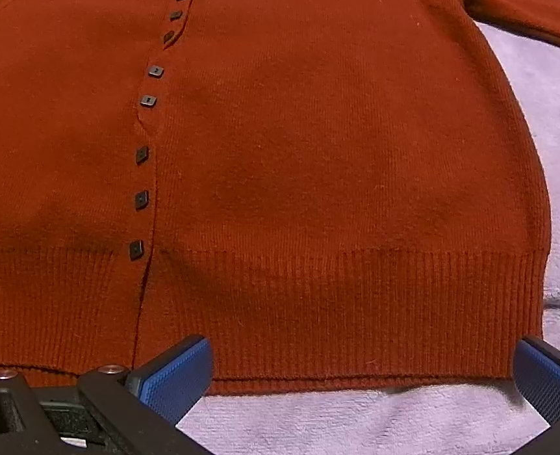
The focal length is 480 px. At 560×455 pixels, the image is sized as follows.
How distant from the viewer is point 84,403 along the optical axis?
8.6cm

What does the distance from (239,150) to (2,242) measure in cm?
15.7

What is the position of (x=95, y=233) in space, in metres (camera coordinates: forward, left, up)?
(0.261, 0.105, -0.003)

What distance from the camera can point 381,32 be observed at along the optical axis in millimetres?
337

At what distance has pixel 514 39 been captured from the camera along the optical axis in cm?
34.2

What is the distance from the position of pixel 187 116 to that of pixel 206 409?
173 mm

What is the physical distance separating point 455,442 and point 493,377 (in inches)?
1.55

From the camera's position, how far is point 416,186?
0.865 feet

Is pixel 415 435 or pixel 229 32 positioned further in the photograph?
pixel 229 32

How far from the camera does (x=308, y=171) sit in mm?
275

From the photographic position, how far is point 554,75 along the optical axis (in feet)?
1.040

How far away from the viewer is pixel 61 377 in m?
0.239

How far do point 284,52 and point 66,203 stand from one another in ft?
0.580

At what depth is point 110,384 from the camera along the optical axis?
0.291 feet

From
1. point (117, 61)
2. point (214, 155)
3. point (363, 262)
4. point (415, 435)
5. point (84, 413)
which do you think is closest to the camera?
point (84, 413)

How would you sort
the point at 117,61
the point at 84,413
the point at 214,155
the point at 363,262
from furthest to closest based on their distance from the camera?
the point at 117,61 → the point at 214,155 → the point at 363,262 → the point at 84,413

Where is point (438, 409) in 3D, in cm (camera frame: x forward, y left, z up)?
(22.0, -7.6, -9.1)

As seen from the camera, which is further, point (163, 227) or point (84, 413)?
point (163, 227)

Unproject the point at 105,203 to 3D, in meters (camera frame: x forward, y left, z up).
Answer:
(0.269, 0.102, 0.013)

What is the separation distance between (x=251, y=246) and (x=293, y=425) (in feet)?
0.309

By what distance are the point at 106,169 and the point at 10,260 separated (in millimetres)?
81

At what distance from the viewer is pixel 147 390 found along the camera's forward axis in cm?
9.9

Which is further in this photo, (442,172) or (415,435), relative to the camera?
(442,172)
